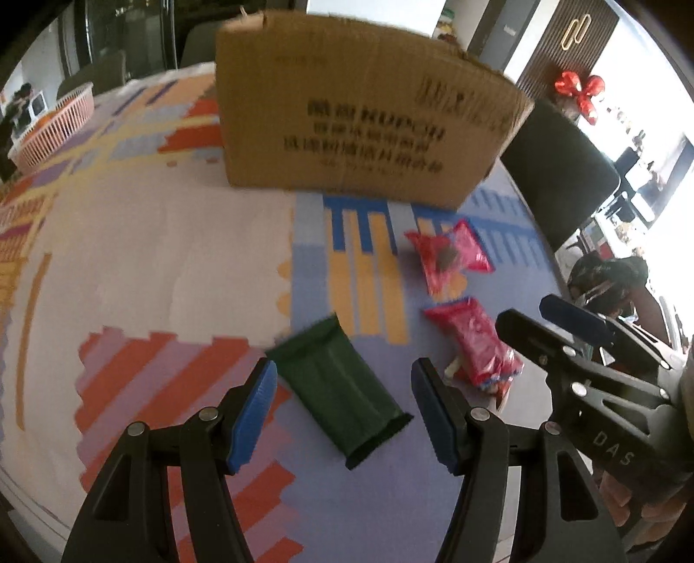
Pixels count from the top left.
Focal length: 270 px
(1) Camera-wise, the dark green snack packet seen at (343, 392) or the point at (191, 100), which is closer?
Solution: Going with the dark green snack packet seen at (343, 392).
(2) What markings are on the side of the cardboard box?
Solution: The cardboard box has lines of dark printed text on its side.
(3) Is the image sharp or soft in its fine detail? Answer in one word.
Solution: Soft
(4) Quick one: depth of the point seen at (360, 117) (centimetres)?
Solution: Its depth is about 15.7 centimeters.
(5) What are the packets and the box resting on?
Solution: A table with a colorful patterned covering
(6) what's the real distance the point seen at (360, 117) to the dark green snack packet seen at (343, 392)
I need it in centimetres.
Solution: It's about 18.4 centimeters.
